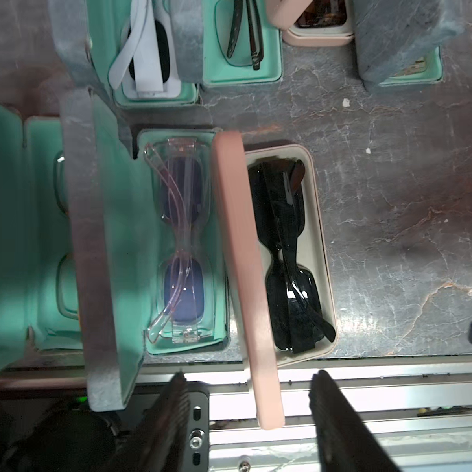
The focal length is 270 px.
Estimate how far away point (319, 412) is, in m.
0.086
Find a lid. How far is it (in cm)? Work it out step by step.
Pixel: (229, 159)
Edge pixels: (223, 132), (269, 429)
Size in the image = √((269 − 223)² + (429 − 132)²) = 301 px
Real size ≈ 15.4 cm
Depth = focal length × real size ÷ size in the image = 270 × 15.4 ÷ 301 = 13.8 cm
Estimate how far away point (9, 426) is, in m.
0.208
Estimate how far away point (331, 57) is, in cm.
23.1
